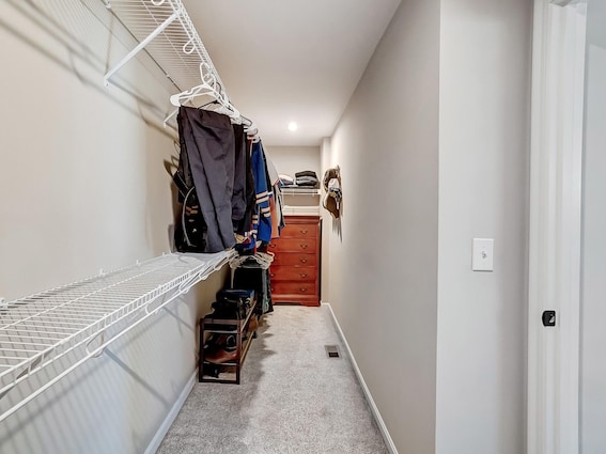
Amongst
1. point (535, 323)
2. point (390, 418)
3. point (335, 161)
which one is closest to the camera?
point (535, 323)

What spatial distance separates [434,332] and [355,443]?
1.00 meters

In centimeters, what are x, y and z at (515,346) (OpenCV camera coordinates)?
(81, 46, 121)

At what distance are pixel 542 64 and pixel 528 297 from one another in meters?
0.83

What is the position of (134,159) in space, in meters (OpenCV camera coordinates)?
(-0.81, -0.32, 1.45)

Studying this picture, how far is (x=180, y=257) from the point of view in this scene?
1686mm

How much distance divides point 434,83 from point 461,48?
145mm

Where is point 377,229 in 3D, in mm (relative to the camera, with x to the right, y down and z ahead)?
(477, 13, 1997)

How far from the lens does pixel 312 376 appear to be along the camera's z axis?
246 centimetres

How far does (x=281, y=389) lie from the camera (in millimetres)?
2273

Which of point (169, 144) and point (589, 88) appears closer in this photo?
point (589, 88)

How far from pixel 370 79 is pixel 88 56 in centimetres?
169

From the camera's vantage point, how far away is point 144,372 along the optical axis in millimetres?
1548

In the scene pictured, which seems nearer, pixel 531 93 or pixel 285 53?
pixel 531 93

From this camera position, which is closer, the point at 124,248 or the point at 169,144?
the point at 124,248

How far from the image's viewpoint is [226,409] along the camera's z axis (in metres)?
2.03

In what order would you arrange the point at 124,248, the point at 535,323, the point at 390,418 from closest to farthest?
the point at 535,323
the point at 124,248
the point at 390,418

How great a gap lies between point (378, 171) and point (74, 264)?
166 centimetres

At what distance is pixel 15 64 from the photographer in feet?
2.68

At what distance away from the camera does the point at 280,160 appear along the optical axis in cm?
468

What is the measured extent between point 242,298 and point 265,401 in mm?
1010

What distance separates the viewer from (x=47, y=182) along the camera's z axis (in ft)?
3.04

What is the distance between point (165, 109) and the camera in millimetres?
1804
